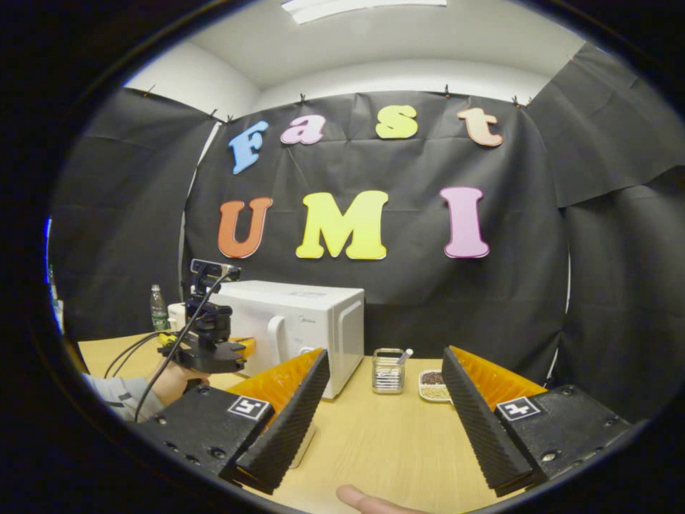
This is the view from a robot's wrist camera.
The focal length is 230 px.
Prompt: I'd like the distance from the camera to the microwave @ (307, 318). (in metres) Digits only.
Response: 0.413

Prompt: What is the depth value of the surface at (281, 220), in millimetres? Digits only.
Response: 951

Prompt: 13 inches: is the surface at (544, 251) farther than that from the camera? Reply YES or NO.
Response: YES

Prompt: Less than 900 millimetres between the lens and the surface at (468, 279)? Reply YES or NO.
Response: YES

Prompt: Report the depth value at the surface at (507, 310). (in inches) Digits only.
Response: 25.1

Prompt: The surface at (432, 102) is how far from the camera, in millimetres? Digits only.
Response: 830

